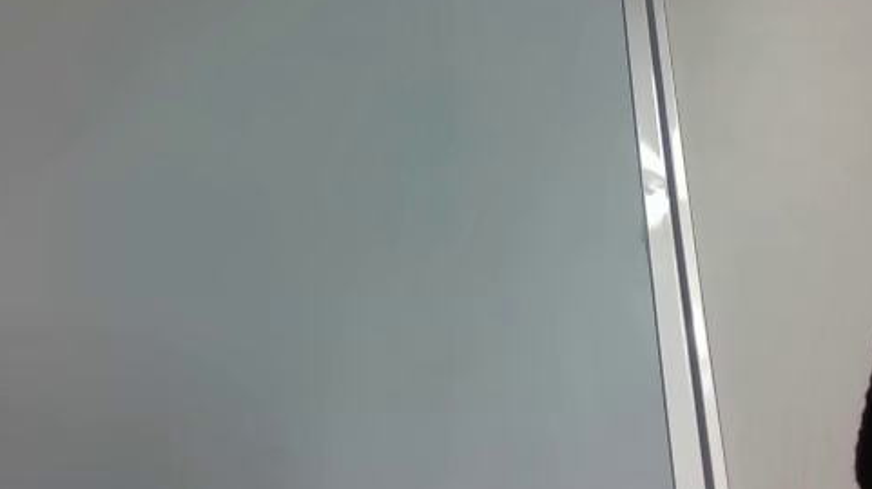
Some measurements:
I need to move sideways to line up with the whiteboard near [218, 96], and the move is 2.4 inches left.
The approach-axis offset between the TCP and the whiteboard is 12.7 inches.
